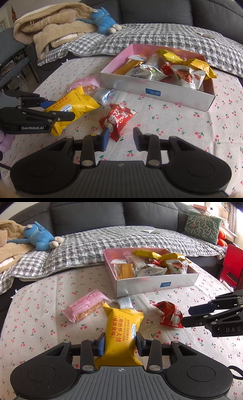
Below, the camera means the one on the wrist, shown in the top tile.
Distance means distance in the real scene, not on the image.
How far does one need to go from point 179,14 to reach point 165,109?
80.2cm

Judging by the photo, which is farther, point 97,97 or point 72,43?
point 72,43

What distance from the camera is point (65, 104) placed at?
19.8 centimetres

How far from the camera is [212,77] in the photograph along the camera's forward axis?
17.3 centimetres

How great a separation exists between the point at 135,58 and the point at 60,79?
29.6 cm

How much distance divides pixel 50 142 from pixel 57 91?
19.7 cm

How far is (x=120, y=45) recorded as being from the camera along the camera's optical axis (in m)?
0.411

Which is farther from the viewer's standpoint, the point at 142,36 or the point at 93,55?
the point at 93,55

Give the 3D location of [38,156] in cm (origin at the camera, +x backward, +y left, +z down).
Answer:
(-5.2, 5.2, 3.4)

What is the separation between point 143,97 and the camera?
242mm

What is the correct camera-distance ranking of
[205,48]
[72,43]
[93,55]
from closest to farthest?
[205,48] < [93,55] < [72,43]

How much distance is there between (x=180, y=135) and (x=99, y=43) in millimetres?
501

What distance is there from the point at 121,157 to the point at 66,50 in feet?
1.962

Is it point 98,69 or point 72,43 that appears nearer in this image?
point 98,69

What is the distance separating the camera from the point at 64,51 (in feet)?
1.797

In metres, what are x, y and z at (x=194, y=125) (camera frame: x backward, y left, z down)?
(-0.171, -0.135, 0.040)

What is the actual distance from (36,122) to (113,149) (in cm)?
12.3

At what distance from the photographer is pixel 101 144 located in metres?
0.094

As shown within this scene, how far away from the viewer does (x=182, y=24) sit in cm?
57.0

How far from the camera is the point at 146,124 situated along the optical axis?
195 millimetres

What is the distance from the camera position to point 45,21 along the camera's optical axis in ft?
1.841

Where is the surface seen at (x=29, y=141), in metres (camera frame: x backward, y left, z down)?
(-0.211, 0.234, 0.097)

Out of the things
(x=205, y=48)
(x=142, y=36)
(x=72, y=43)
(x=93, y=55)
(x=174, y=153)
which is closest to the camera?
(x=174, y=153)
